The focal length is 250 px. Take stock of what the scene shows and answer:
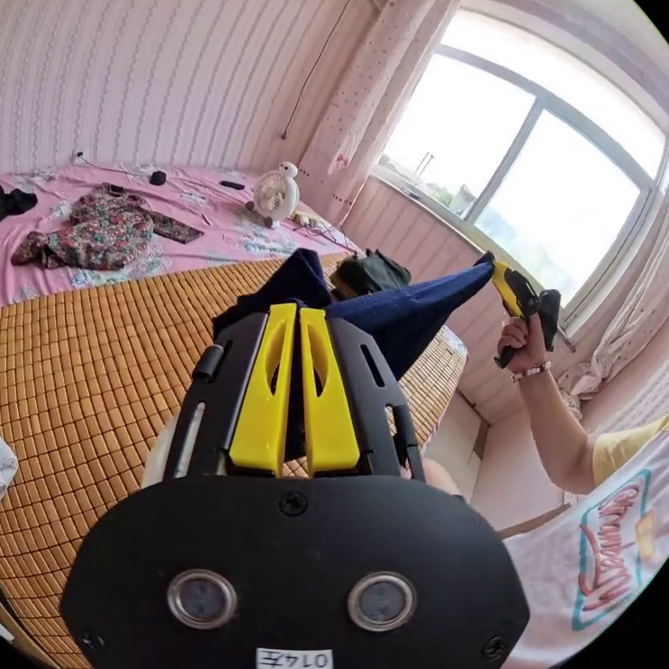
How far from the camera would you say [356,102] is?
1.473 meters

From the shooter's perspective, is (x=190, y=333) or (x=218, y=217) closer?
(x=190, y=333)

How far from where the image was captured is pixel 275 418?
73 millimetres

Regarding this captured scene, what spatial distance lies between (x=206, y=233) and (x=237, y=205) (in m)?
0.369

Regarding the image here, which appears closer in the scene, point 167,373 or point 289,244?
point 167,373

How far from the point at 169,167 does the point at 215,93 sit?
57.4 cm

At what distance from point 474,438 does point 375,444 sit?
6.739 ft

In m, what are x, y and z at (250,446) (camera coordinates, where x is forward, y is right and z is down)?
(0.065, -0.022, 0.032)

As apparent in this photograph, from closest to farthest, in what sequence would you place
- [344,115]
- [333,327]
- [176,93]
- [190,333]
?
[333,327] → [190,333] → [176,93] → [344,115]

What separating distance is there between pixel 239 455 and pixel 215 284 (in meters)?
0.753

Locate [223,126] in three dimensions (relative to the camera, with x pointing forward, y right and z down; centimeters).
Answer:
(122.2, -72.1, -139.3)

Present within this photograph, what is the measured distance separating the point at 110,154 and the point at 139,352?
1414 mm

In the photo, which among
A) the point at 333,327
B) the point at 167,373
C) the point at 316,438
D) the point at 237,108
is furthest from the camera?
the point at 237,108

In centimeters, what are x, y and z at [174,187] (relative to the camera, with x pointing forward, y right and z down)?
(96.1, -79.7, -72.5)

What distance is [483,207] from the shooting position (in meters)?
1.508

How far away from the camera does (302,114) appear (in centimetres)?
152.7

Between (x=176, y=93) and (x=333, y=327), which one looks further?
(x=176, y=93)

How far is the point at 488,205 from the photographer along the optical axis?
1494 mm

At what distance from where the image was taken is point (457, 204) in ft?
5.270

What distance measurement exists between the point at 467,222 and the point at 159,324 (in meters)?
1.934

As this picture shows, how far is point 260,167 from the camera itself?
1.712 meters

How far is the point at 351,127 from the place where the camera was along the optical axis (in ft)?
5.162

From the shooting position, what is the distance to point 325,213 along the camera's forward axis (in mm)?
1867
